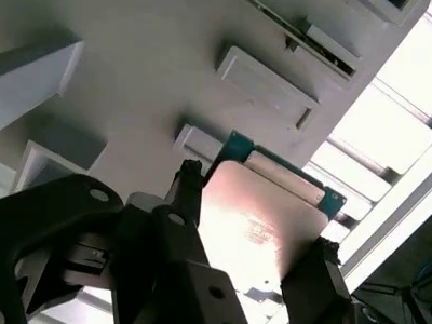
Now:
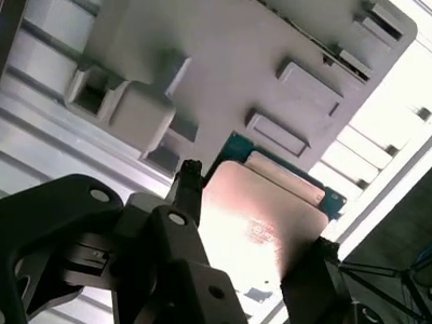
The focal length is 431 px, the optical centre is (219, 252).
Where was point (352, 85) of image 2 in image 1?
[331, 83]
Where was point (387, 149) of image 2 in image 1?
[383, 174]
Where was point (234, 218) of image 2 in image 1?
moved
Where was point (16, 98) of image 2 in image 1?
out of view
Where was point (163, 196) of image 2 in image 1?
hidden
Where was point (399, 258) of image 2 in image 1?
[399, 273]
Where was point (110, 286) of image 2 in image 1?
on the gripper
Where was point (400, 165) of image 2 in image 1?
[402, 197]
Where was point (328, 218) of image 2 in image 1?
moved
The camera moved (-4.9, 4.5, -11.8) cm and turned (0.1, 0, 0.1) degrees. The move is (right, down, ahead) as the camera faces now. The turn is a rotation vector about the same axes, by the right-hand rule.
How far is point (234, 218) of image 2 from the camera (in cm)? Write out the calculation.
Same point in image 1: it moved, so can't triangulate
Depth ≈ 14.2 cm
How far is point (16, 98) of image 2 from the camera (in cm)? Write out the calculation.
Same point in image 1: out of view, so can't triangulate
Depth ≈ 37.4 cm
